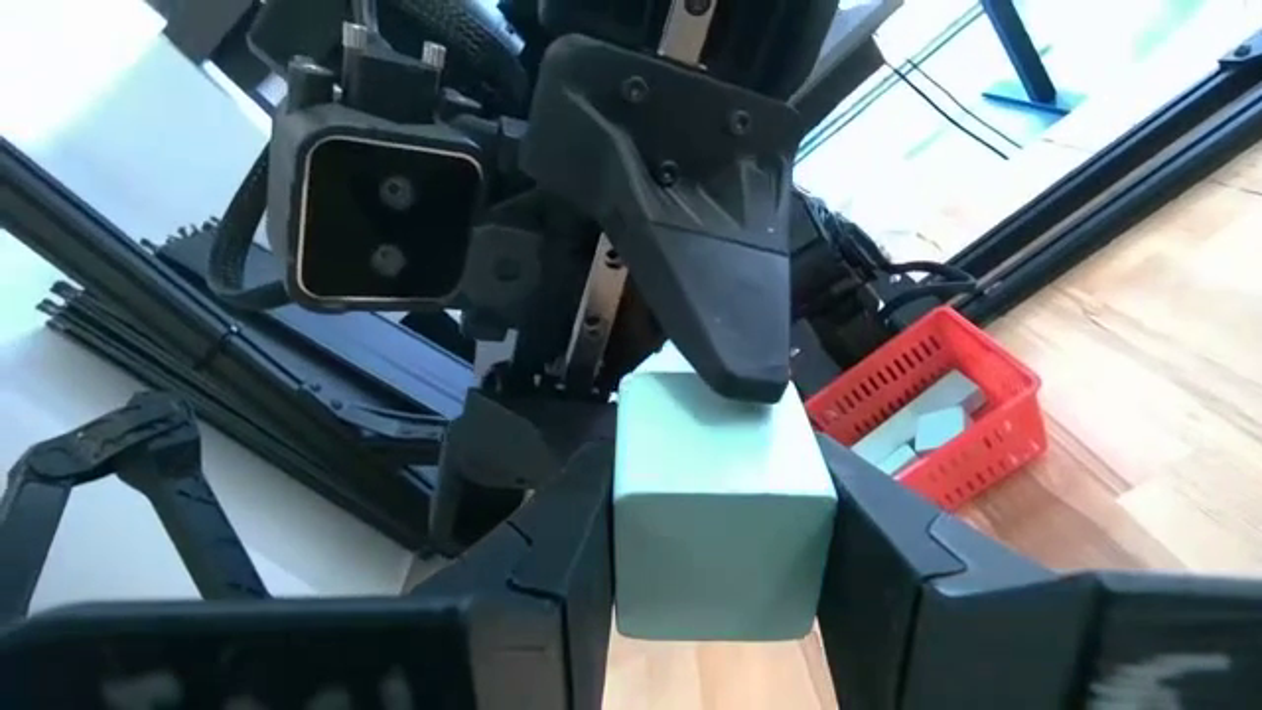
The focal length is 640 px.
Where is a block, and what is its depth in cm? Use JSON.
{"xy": [724, 494], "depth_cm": 7.9}
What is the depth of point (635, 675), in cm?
46.5
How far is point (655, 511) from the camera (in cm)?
8.0
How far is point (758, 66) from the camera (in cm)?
14.2
